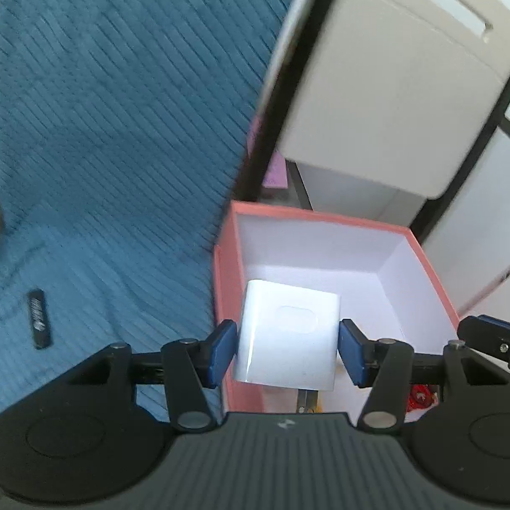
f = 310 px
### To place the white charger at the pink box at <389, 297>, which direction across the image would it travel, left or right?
right

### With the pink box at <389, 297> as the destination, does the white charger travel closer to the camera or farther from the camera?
farther

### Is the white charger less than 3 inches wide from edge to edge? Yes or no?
yes

